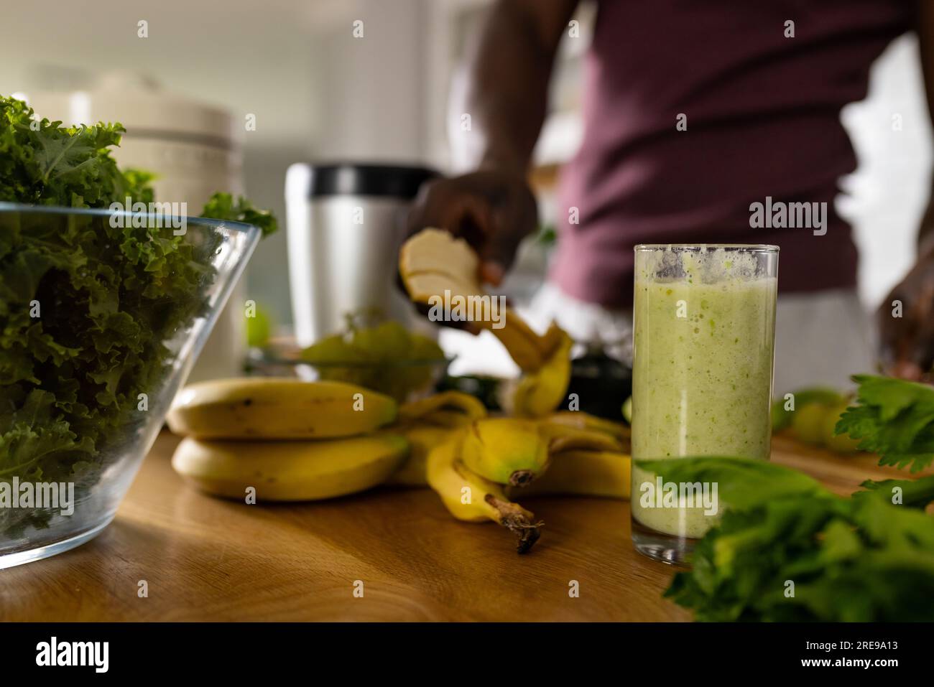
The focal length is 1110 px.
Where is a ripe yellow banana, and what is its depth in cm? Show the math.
Position in the image: (289, 466)
Endpoints: (176, 470), (404, 459)
Size in pixels = √((404 − 176)² + (470 − 459)²) = 228 px
Actual size ≈ 13.0 cm
Distance from the camera = focal length × actual size / size in pixels = 1110 × 13.0 / 228 = 63.3 cm
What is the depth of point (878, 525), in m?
0.425
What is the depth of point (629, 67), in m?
0.997
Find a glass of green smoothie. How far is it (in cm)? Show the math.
Position in the image: (699, 378)
Endpoints: (668, 560), (718, 246)
Size in pixels = √((718 − 668)² + (560 − 246)²) = 318 px
Actual size ≈ 15.1 cm
Distance from the camera = focal length × actual size / size in pixels = 1110 × 15.1 / 318 = 52.7 cm
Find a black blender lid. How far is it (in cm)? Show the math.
Position in the image: (361, 179)
Endpoints: (290, 176), (436, 176)
Size in pixels = 436 − 290 = 146 px
Actual size ≈ 12.9 cm
Distance from the camera = focal length × actual size / size in pixels = 1110 × 12.9 / 146 = 98.1 cm
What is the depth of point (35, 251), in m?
0.485
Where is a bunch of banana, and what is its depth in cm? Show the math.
Position in the image: (285, 438)
Endpoints: (173, 431), (408, 444)
Size in pixels = √((408 − 173)² + (444 − 431)²) = 235 px
Actual size ≈ 13.5 cm
Distance from the camera = focal length × actual size / size in pixels = 1110 × 13.5 / 235 = 63.8 cm
